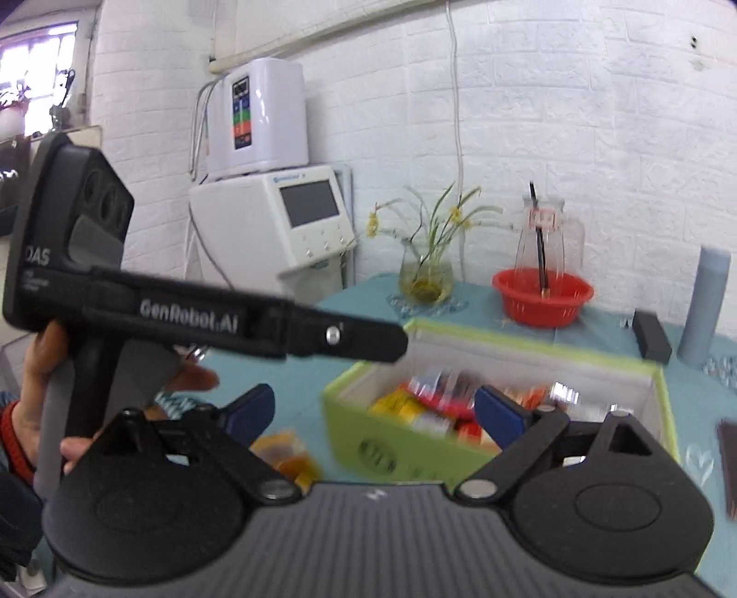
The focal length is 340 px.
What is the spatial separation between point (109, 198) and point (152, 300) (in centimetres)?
9.8

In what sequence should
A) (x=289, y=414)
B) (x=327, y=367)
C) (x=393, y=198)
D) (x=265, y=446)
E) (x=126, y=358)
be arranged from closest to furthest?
(x=126, y=358) → (x=265, y=446) → (x=289, y=414) → (x=327, y=367) → (x=393, y=198)

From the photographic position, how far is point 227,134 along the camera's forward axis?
0.73 m

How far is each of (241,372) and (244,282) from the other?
437 mm

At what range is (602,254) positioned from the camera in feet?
1.84

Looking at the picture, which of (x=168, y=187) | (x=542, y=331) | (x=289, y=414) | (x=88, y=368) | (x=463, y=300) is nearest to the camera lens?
(x=88, y=368)

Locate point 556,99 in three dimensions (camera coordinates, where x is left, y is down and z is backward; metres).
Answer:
(-0.333, -0.392, -0.501)

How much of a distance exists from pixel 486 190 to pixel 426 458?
582 millimetres

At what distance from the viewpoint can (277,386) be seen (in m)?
0.43

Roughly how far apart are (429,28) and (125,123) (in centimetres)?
88.2

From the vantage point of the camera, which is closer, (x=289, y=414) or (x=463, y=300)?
(x=289, y=414)

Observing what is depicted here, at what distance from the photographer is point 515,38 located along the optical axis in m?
0.49

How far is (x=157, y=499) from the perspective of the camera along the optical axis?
0.140ft

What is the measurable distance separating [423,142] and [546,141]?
0.27 meters

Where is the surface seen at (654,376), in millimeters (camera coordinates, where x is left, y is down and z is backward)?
(-267, 69, -249)

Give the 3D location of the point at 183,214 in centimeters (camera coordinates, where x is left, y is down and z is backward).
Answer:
(64.0, -29.6, -95.8)

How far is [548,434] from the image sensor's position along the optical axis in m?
0.07

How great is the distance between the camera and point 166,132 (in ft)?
2.71

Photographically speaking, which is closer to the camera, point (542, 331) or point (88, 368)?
point (88, 368)

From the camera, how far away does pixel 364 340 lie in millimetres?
142

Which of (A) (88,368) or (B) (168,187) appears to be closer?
(A) (88,368)

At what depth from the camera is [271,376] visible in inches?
17.84

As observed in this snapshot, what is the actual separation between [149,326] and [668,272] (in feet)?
2.43
